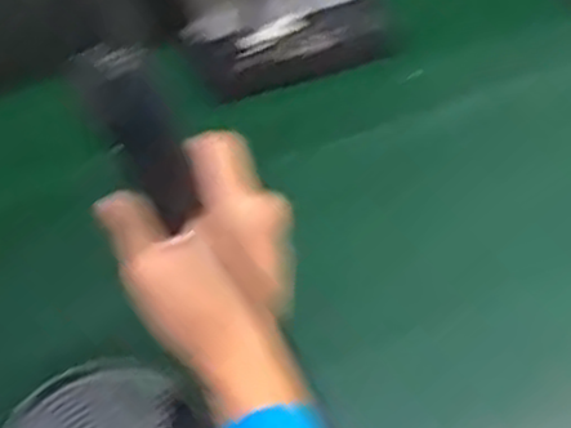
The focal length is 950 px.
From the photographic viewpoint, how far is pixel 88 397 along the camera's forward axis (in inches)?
20.86

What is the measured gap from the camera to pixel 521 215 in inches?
25.63

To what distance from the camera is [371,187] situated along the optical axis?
66.6cm

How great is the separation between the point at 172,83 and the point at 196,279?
289 millimetres

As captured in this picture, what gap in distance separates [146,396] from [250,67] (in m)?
0.281

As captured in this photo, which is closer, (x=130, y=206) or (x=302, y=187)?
(x=130, y=206)

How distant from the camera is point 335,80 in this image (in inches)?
27.83

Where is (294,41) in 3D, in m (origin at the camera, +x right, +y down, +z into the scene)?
(0.006, -0.128, 0.715)

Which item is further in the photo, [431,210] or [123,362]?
[431,210]

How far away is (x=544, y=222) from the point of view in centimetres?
64.7

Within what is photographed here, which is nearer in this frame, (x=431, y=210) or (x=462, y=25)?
(x=431, y=210)

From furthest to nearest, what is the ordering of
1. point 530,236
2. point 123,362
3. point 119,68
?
point 119,68
point 530,236
point 123,362

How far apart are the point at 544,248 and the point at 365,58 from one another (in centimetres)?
19.1

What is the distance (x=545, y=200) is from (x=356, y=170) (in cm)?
12.9

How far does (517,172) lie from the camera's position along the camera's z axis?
0.665m

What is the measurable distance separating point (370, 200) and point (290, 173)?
0.192 feet

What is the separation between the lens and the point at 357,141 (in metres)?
0.680

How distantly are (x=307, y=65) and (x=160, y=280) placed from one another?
30.0 centimetres

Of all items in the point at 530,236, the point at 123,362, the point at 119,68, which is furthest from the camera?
the point at 119,68

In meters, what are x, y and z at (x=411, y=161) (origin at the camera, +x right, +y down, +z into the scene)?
(0.088, -0.036, 0.672)

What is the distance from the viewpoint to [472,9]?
2.408 ft

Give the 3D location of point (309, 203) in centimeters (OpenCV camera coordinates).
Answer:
(1.7, -0.7, 66.1)

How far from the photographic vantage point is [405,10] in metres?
0.728
